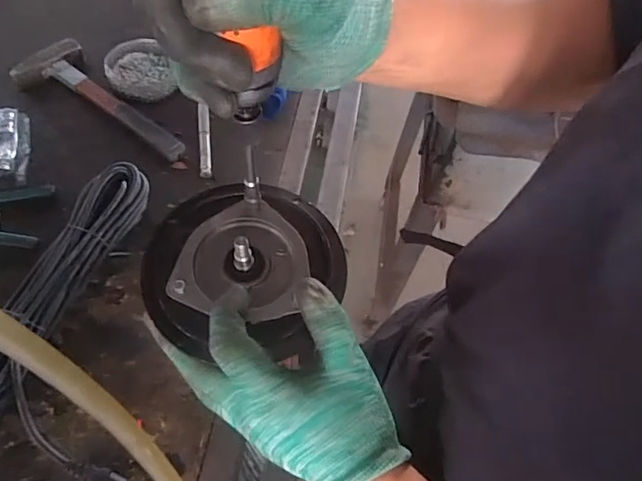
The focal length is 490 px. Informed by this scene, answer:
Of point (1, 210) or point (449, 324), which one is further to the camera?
point (1, 210)

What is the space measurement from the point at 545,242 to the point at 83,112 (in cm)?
75.8

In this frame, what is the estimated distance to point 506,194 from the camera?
963mm

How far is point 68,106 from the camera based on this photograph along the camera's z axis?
2.599 feet

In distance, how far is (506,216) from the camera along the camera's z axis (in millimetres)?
312

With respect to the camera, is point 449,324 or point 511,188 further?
point 511,188

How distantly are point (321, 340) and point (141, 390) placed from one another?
0.33 metres

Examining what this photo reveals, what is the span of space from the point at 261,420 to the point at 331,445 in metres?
0.05

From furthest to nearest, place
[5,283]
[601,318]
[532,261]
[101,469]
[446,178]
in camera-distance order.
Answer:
[446,178], [5,283], [101,469], [532,261], [601,318]

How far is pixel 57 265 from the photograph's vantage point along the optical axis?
0.58 meters

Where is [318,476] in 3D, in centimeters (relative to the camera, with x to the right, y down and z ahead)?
(-0.2, 15.1, 30.9)

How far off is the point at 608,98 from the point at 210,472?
1.589 feet

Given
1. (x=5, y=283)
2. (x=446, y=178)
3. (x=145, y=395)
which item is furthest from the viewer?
(x=446, y=178)

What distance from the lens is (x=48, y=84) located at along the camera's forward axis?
812mm

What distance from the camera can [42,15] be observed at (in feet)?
3.36

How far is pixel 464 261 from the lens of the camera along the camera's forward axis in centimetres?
37.4

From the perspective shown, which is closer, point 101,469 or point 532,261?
point 532,261

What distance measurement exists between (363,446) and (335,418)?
0.082 ft

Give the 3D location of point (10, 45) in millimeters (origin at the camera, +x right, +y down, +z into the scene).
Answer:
(-607, -380, 930)

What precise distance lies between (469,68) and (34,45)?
38.41 inches

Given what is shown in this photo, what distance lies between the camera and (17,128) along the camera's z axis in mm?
736

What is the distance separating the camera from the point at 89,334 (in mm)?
581

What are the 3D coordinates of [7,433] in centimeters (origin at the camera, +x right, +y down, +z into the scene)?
(-34.2, 21.0, 50.9)
